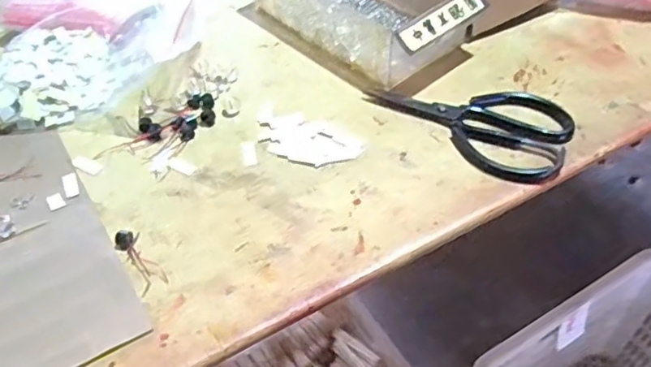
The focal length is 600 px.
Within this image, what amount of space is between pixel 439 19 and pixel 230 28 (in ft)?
0.79

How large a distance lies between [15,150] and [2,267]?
0.14 meters

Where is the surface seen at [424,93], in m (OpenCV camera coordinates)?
(0.099, -0.089, 0.598)

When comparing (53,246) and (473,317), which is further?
(473,317)

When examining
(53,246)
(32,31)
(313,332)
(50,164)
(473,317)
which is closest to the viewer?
(53,246)

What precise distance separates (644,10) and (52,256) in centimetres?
64.9

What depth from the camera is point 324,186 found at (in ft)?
1.66

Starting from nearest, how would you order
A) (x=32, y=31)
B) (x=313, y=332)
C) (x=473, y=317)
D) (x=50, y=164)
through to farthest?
(x=50, y=164), (x=32, y=31), (x=313, y=332), (x=473, y=317)

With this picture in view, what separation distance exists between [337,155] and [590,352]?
2.975ft

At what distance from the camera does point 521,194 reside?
49.6 cm

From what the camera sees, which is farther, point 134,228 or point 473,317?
point 473,317

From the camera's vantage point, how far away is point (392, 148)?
0.54 metres

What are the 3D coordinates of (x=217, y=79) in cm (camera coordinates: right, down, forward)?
(-10.7, -10.2, 59.4)

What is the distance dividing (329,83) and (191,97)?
13.7 cm

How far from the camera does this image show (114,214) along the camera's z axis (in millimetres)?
489

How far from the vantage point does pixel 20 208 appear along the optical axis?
0.50 meters

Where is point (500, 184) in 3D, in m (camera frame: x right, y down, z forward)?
(0.145, 0.001, 0.501)

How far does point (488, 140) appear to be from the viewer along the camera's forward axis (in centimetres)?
53.9

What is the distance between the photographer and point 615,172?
165.6 centimetres

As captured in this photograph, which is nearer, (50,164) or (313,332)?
(50,164)

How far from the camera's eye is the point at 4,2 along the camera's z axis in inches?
25.70

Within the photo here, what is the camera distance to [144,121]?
0.56m

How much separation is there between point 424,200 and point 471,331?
86.9 cm
